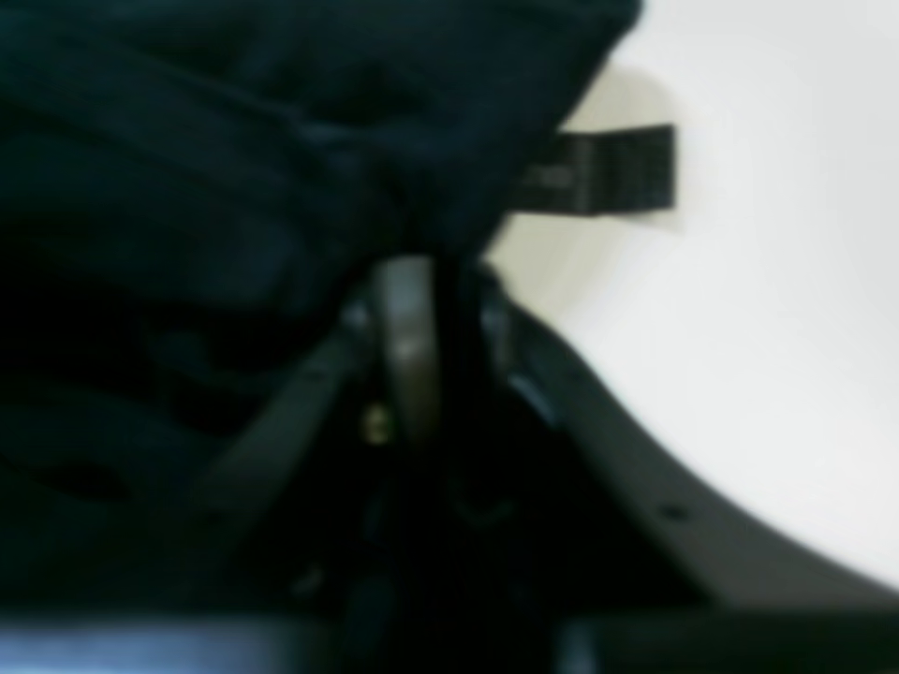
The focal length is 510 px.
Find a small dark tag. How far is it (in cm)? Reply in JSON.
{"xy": [596, 172], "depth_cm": 12.2}
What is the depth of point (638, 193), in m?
0.122
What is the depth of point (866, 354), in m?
0.116
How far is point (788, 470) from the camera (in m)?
0.116
